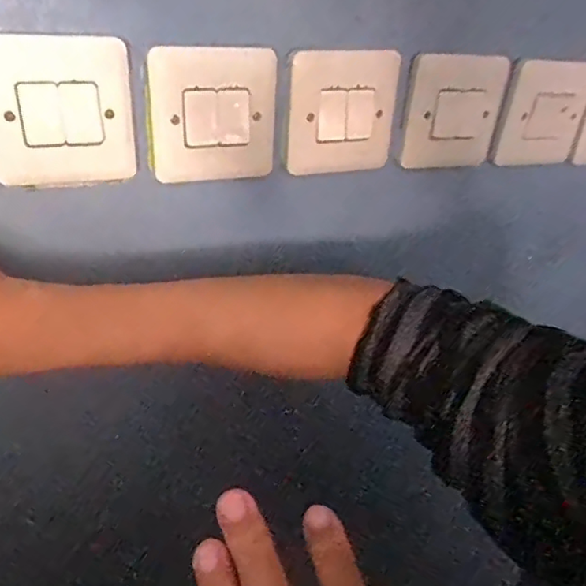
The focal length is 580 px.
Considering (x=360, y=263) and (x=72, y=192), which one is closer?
(x=72, y=192)

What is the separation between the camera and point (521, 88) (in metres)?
0.439

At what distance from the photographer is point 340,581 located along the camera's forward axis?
0.649ft

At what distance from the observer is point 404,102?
0.415m

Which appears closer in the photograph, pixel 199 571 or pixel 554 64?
pixel 199 571

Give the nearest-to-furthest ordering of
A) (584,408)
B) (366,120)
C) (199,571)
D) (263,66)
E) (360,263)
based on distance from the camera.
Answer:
(199,571) → (584,408) → (263,66) → (366,120) → (360,263)

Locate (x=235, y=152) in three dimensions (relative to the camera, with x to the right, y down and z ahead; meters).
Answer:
(-0.037, -0.090, 0.375)

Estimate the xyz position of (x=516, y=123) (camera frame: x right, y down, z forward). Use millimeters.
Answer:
(175, -133, 459)

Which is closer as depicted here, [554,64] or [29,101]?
[29,101]

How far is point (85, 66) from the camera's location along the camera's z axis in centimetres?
32.2

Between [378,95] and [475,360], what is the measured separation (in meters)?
0.191

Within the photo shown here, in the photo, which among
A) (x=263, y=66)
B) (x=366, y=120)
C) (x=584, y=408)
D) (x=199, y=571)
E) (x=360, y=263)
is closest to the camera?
(x=199, y=571)

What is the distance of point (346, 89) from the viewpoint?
15.22 inches

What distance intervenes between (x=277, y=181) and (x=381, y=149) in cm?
8.0

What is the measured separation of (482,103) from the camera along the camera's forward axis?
0.434 m

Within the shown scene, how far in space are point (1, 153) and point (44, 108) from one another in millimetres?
36

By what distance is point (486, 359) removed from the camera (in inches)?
12.89

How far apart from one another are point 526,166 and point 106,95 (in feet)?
1.127

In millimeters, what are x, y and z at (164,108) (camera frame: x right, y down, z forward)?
(-76, -110, 350)

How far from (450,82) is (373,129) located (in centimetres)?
6.7

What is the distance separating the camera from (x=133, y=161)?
35.7 centimetres

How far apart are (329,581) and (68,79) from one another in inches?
11.25

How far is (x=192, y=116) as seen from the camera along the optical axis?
1.165ft
